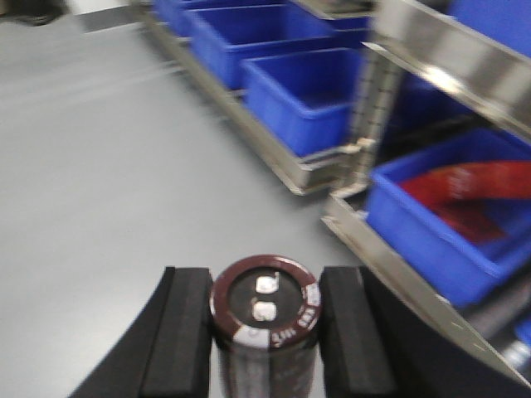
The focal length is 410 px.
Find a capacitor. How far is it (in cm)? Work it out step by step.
Position in the image: (265, 312)
Endpoints: (215, 326), (315, 326)
Span in pixels = 315 − 215 = 100 px
Real span ≈ 2.7 cm
Distance from the camera = focal length × real span / span in pixels = 410 × 2.7 / 100 = 11.1 cm
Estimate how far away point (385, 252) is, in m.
1.021
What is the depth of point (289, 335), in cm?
10.8
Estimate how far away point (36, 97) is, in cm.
196.0
